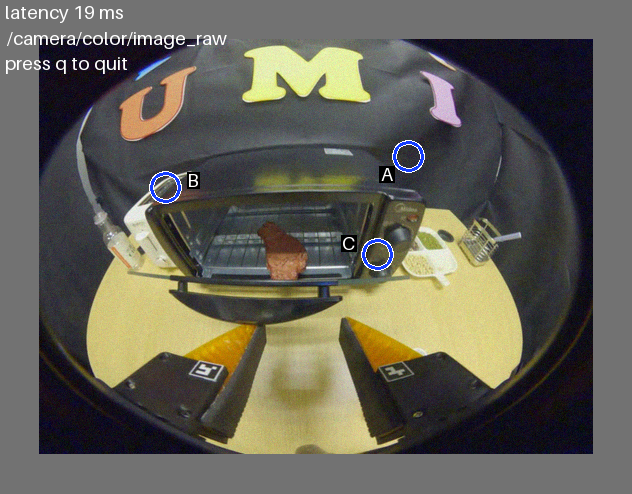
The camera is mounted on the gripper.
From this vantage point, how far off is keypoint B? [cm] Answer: 28.7
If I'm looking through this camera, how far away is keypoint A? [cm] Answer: 47.6
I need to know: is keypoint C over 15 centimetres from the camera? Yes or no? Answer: yes
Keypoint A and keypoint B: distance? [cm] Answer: 68.6
